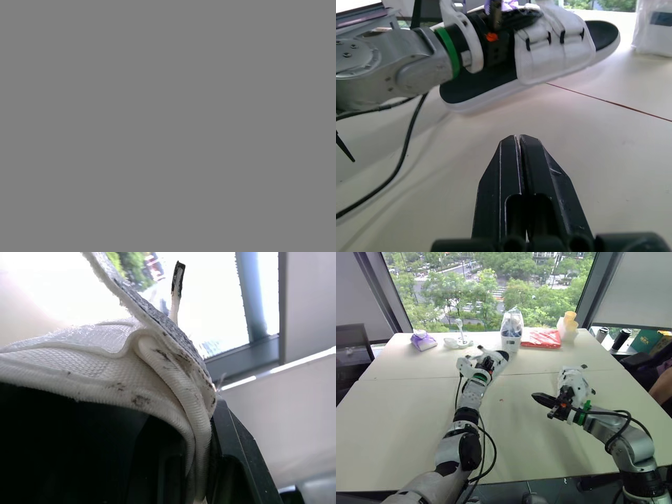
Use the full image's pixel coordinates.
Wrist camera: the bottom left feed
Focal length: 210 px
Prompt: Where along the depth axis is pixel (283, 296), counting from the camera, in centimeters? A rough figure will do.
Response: 75 centimeters

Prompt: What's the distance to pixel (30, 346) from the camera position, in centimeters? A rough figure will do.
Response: 7 centimeters

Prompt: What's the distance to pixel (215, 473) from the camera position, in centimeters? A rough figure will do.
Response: 6 centimeters

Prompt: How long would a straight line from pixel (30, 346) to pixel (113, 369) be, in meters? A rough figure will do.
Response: 0.03 meters

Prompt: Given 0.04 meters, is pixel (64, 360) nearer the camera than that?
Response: no

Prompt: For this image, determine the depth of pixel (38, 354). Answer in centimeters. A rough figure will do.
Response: 6 centimeters

